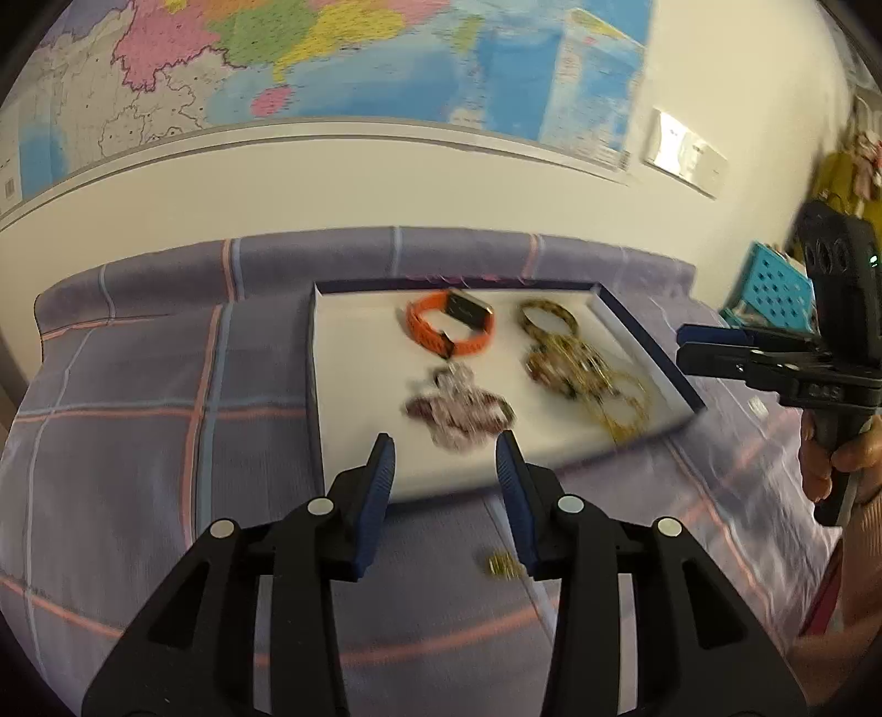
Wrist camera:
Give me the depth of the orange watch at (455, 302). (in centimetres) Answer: 28.6
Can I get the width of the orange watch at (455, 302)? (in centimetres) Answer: 7.0
